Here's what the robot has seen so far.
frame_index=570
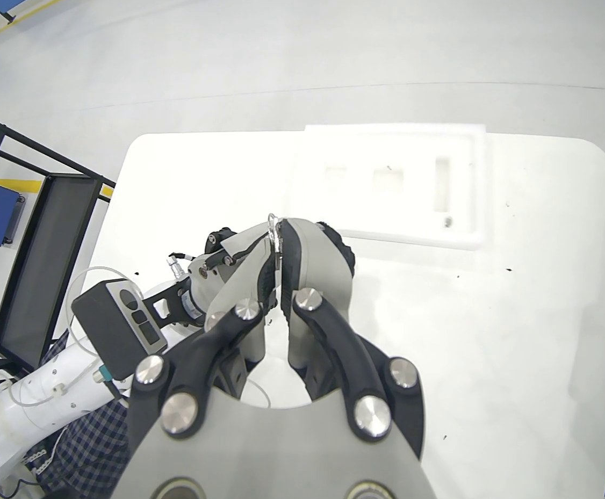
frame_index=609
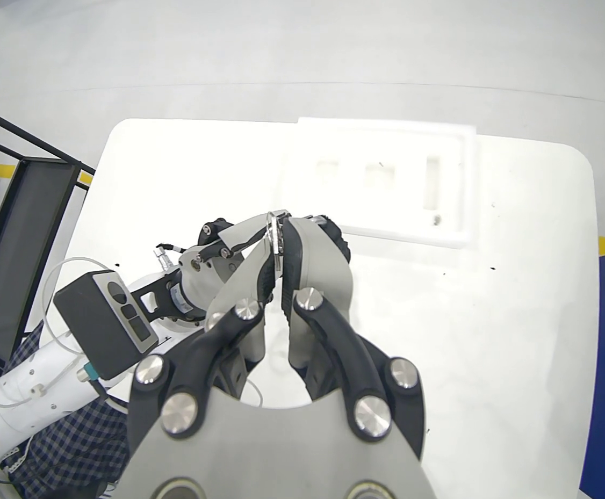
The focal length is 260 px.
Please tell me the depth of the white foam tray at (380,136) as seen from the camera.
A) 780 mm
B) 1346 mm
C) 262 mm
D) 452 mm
D)
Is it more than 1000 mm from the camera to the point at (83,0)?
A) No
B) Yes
B)
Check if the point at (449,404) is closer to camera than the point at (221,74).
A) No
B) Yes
B)
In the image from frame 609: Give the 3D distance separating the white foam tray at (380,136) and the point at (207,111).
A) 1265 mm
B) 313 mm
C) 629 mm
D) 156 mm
A)
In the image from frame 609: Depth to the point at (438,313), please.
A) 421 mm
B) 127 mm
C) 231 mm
A)
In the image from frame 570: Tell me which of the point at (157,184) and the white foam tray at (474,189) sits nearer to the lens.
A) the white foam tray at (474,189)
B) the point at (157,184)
A)
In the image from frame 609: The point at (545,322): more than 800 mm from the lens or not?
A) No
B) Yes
A)
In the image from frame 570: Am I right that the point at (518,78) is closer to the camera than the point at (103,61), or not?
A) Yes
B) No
A)
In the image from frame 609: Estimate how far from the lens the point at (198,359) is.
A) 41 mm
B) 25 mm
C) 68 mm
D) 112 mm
C)
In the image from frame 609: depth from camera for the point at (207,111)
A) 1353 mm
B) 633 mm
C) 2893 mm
A)
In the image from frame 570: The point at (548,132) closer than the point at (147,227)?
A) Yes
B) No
B)
